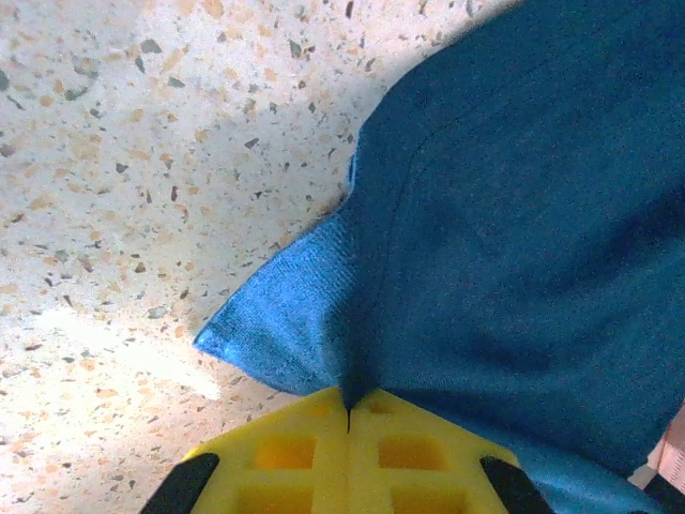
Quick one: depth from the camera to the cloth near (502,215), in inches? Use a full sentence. The cloth near (502,215) has a depth from the camera of 6 in.
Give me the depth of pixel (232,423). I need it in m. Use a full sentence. In this image, the depth of pixel (232,423) is roughly 0.13 m.
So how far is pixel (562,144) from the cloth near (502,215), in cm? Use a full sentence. Measured point to point, pixel (562,144) and the cloth near (502,215) are 3 cm apart.
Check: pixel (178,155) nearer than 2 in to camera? nope
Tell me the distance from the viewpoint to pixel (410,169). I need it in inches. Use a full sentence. The camera is separated from pixel (410,169) by 5 in.
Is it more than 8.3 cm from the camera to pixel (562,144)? yep
